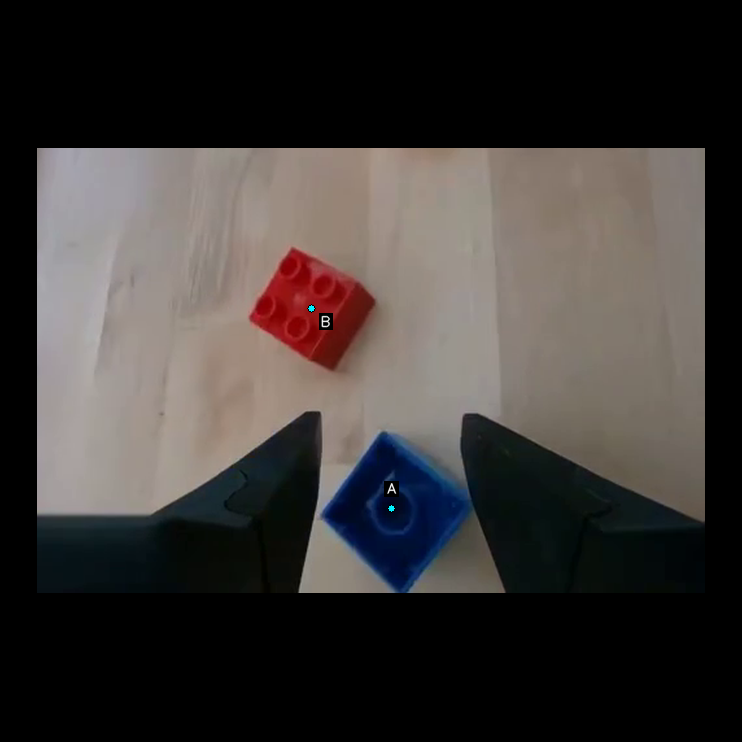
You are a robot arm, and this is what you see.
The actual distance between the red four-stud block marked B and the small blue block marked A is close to 6.9 centimeters.
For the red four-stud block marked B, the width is 3.6 centimeters.
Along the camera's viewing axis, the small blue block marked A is 12.6 centimeters out.
